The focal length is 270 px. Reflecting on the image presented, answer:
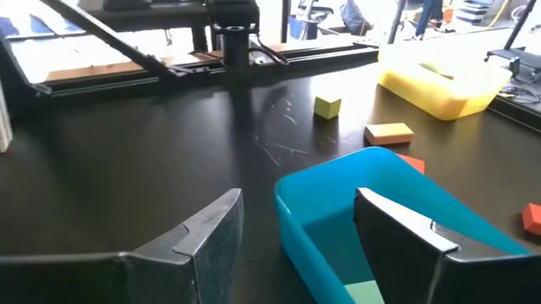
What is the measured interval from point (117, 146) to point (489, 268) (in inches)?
15.71

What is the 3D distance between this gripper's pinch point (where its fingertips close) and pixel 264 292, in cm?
14.7

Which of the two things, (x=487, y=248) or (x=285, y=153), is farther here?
(x=285, y=153)

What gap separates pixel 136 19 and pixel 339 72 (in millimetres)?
574

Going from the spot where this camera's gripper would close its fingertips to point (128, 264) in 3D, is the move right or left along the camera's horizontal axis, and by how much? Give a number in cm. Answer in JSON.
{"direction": "left", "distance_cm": 3.1}

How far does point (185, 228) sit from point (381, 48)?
55.5 cm

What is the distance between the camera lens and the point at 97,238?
253mm

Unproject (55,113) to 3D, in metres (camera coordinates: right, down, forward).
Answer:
(-0.341, -0.059, 0.421)

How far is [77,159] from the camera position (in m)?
0.339

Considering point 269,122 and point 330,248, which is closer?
point 330,248

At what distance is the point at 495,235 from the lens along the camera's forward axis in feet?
0.593

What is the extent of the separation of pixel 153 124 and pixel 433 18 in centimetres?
430.5

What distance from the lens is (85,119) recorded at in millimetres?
410

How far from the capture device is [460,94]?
0.407m

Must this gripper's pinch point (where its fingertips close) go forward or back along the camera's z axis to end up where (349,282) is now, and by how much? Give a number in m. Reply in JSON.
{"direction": "forward", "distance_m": 0.112}

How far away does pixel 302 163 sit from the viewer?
34.6 centimetres

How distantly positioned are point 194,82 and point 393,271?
495 millimetres

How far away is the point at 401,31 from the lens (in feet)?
11.697

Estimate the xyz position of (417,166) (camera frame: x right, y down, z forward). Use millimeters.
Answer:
(165, 17, 321)

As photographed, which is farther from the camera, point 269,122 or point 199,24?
point 199,24

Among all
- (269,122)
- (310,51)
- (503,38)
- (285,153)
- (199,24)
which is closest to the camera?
(285,153)

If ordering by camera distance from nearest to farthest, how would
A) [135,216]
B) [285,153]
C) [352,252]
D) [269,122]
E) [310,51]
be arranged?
[352,252]
[135,216]
[285,153]
[269,122]
[310,51]

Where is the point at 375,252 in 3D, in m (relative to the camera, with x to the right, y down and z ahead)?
(0.032, 0.032, 0.087)

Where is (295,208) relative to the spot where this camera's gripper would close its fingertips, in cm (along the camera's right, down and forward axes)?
(0.7, 3.2, 13.7)

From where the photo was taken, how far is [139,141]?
37.0cm

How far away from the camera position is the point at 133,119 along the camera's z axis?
1.357ft

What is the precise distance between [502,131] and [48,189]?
0.617m
